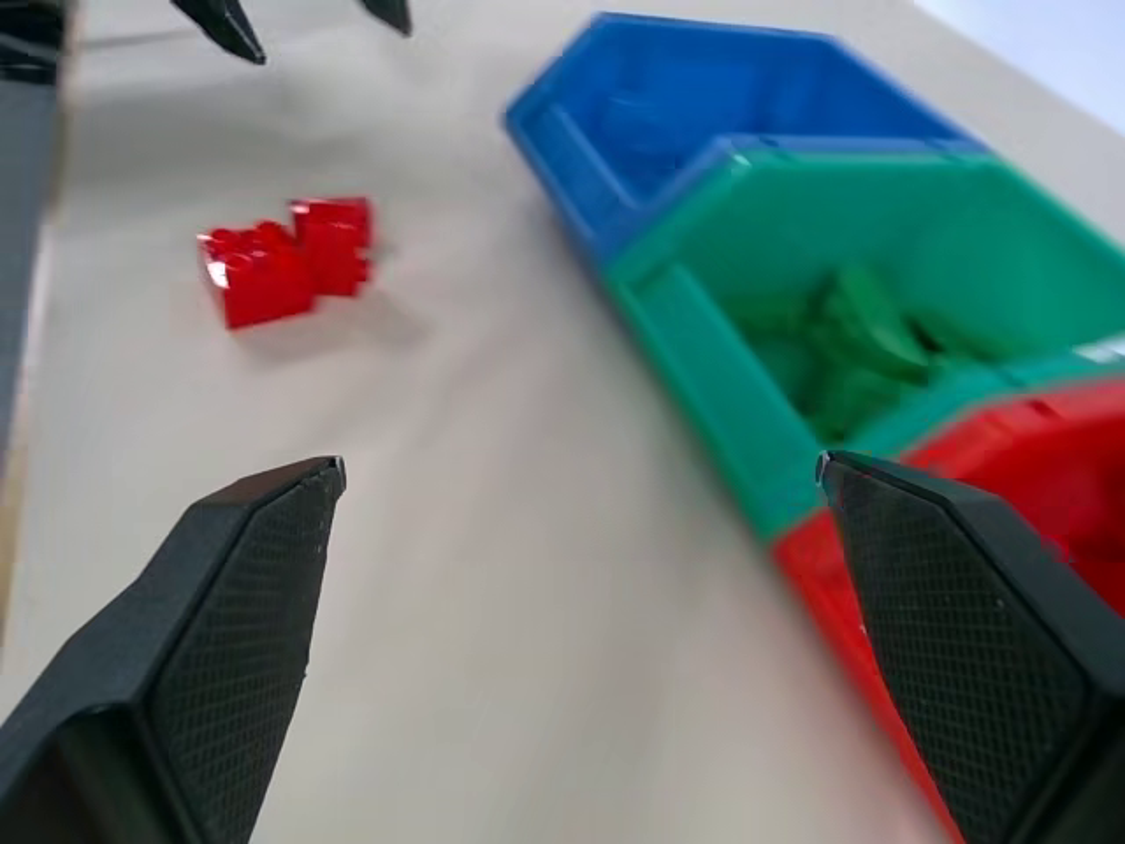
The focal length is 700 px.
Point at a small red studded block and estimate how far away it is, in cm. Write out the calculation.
Position in the image: (255, 271)
Opposite edges: (207, 283), (304, 262)
Apparent span = sqrt((304 - 207)^2 + (283 - 262)^2) = 99 px
Actual span ≈ 3.2 cm
Distance from the camera = focal length * actual span / apparent span = 700 * 3.2 / 99 = 22.6 cm
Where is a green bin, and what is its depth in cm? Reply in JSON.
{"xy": [821, 299], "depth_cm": 28.9}
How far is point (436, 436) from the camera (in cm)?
23.5
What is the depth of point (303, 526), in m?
0.09
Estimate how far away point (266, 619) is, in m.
0.07
